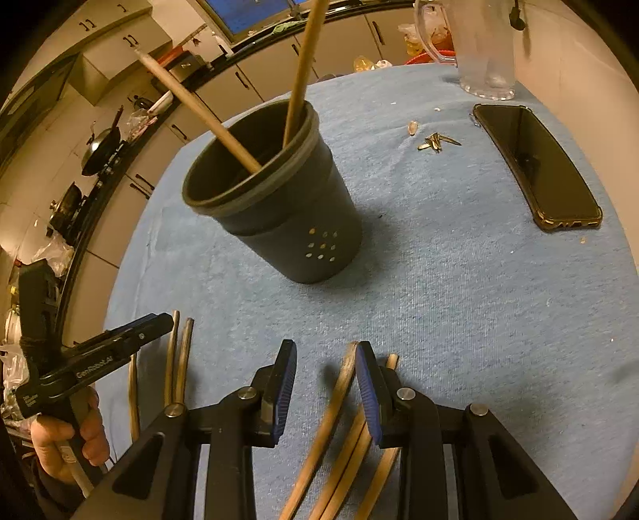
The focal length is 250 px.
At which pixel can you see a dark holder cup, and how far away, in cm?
(280, 207), 10.7 cm

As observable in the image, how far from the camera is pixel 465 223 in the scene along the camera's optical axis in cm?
14.9

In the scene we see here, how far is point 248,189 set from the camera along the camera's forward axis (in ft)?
0.301

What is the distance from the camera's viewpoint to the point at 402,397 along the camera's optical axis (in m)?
0.076

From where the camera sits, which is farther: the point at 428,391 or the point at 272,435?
the point at 428,391

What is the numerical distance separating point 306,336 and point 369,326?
0.044m

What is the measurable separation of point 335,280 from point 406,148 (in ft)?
0.465

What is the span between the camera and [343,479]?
113 millimetres

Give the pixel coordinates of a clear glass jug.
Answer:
[483,47]

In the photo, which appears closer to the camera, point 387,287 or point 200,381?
point 387,287

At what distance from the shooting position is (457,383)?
4.59 inches

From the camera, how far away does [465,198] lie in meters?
0.155

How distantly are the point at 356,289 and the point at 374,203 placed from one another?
7.2cm

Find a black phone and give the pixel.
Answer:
(535,164)

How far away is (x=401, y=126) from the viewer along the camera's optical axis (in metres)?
0.207

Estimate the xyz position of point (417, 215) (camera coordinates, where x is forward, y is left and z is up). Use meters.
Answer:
(0.166, -0.068, 0.049)

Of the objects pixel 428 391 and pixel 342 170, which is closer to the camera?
pixel 428 391

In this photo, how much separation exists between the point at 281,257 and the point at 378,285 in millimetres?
64

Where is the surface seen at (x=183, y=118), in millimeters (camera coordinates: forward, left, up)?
(1010, 814, 949)

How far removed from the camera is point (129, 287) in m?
0.301
